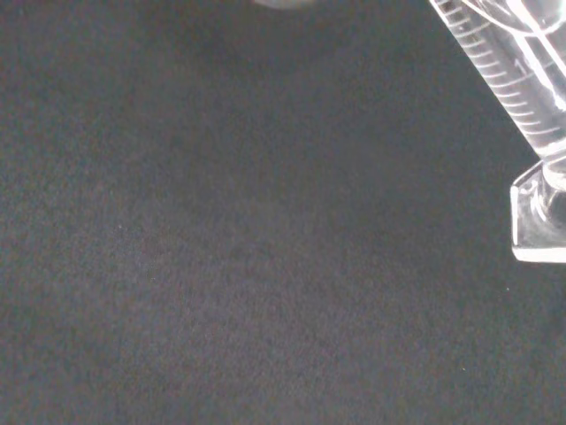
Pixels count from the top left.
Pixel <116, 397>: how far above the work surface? 0.0 cm
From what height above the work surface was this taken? 25.1 cm
